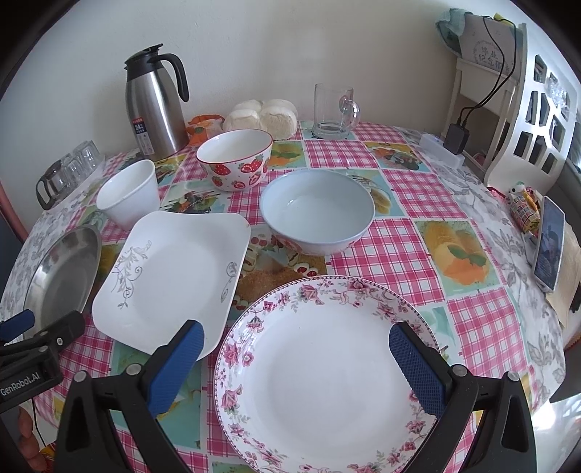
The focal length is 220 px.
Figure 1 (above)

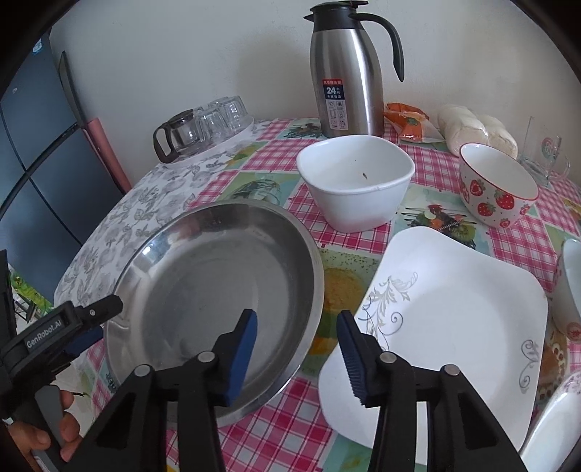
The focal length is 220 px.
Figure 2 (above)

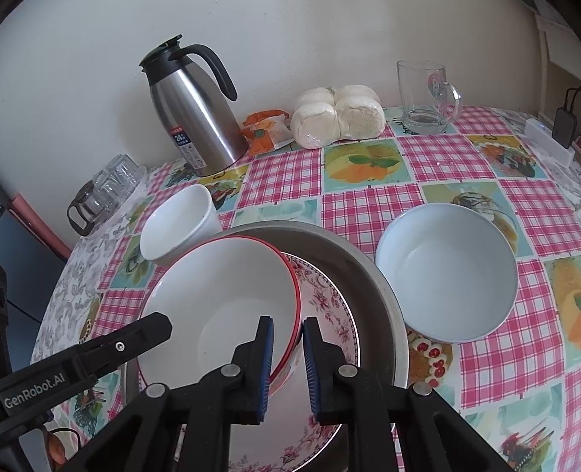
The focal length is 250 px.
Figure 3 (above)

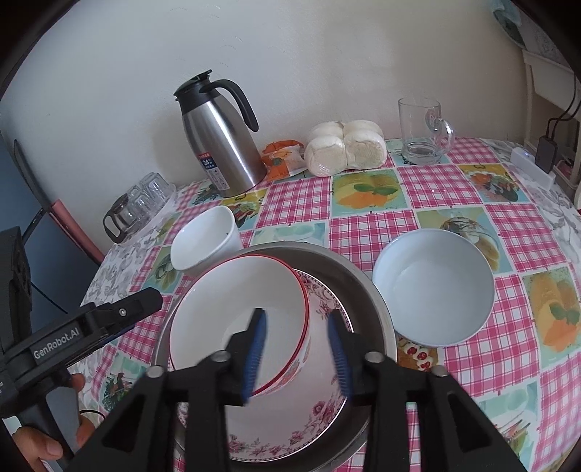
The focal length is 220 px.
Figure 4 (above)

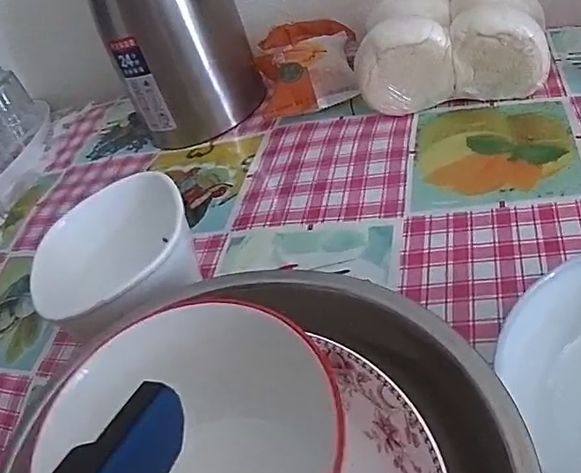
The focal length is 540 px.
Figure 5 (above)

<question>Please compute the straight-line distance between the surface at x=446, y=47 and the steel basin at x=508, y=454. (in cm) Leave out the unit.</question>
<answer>30.3</answer>
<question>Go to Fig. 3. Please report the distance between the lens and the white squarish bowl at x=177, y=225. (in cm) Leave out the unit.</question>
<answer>32.9</answer>
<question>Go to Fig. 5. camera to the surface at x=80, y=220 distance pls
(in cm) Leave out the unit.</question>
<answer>35.6</answer>
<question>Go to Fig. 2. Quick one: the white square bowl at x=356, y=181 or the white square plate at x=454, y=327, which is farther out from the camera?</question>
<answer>white square bowl</answer>
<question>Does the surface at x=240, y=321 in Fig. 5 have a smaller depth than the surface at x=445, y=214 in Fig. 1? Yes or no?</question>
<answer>yes</answer>
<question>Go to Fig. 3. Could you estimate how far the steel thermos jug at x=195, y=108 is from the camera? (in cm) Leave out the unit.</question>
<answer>36.0</answer>
